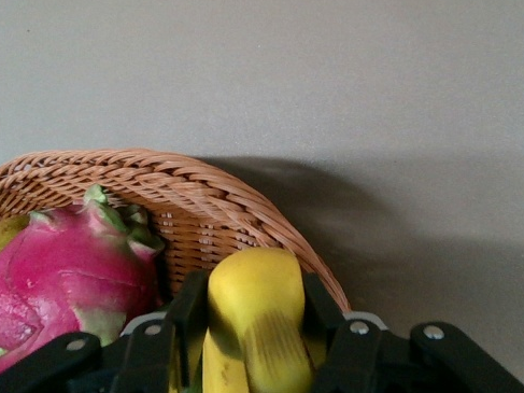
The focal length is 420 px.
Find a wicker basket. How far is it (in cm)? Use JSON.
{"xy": [217, 202], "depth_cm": 18.9}
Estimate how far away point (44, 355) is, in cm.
10.5
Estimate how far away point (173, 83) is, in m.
0.292
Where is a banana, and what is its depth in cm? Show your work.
Location: (255, 285)
Opposite edges: (216, 331), (301, 321)
Size in the image = √((301 − 216)² + (331 − 321)²) = 86 px
Actual size ≈ 2.8 cm
Depth = focal length × actual size ÷ size in the image = 420 × 2.8 ÷ 86 = 13.7 cm
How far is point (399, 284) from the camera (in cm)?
21.5
